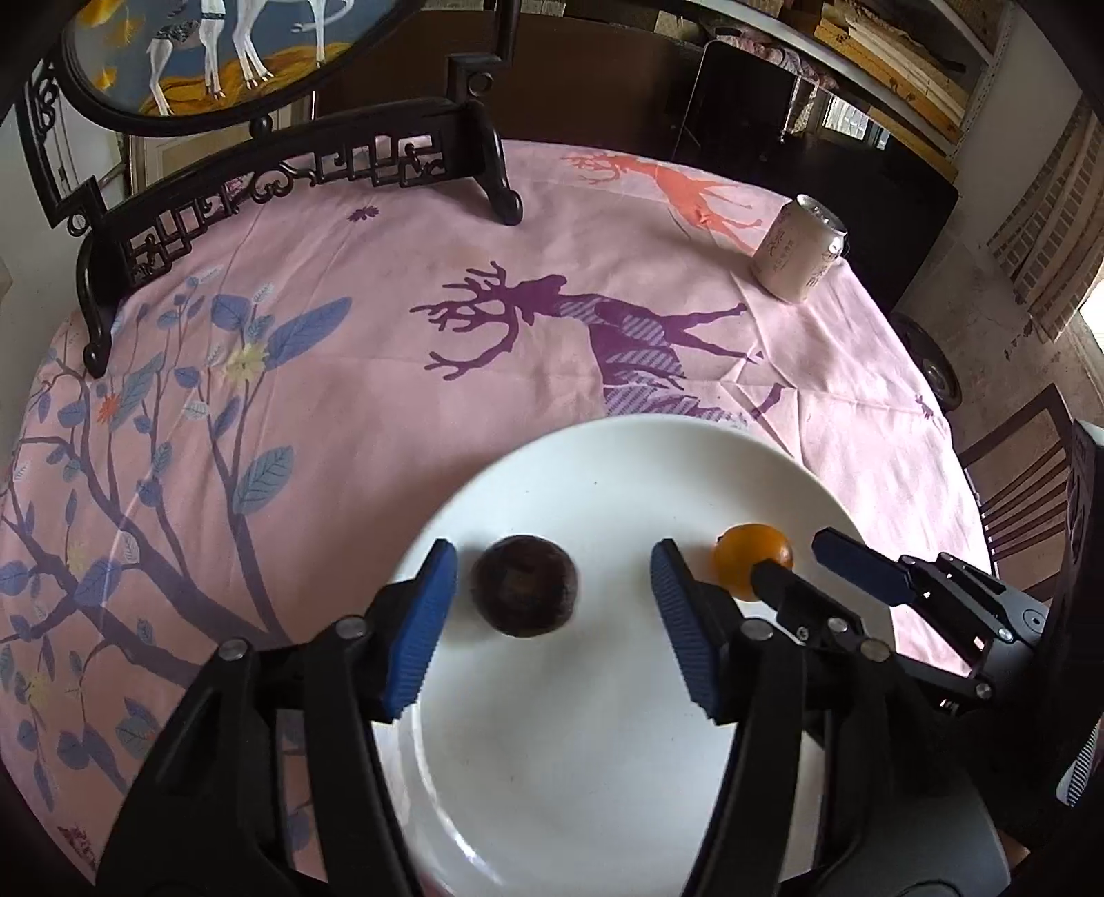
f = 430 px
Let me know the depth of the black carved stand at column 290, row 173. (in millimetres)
237
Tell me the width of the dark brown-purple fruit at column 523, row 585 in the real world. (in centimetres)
4
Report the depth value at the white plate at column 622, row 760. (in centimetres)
14
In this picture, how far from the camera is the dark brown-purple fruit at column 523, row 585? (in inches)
6
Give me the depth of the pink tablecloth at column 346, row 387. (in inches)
8
